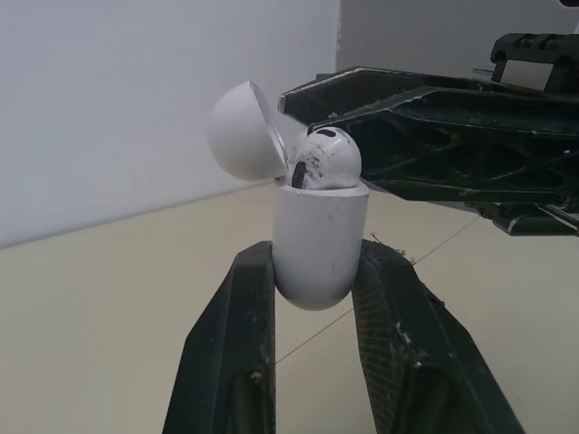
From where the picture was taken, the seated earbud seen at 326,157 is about 0.079 m away.
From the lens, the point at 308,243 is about 0.081 m away.
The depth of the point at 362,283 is 0.083 m.
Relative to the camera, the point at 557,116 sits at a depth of 0.089 m.
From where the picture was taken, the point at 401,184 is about 0.092 m away.
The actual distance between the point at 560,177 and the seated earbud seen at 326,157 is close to 0.060 m.
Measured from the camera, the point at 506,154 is 0.090 m away.
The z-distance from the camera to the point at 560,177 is 0.094 m.
